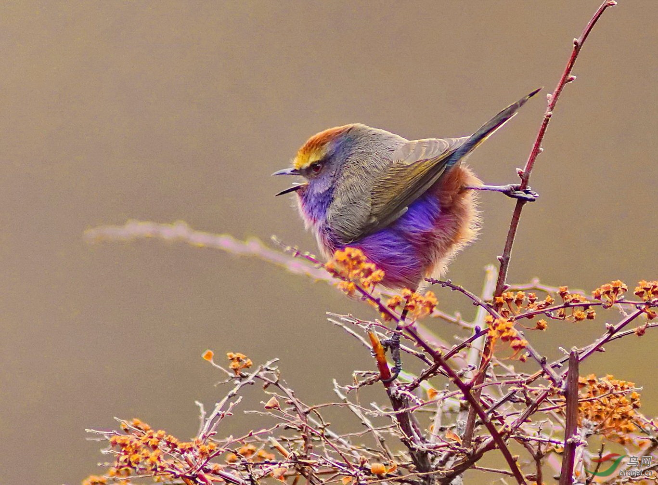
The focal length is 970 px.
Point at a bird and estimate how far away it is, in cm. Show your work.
Pixel: (394, 197)
Endpoints: (276, 195), (537, 195)
Size in pixels = 537 - 276 = 261 px
Real size ≈ 7.0 cm
Distance = focal length · real size / size in pixels = 970 · 7.0 / 261 = 26.0 cm
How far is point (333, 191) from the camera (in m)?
0.273
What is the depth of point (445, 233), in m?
0.256
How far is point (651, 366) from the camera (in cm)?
36.4
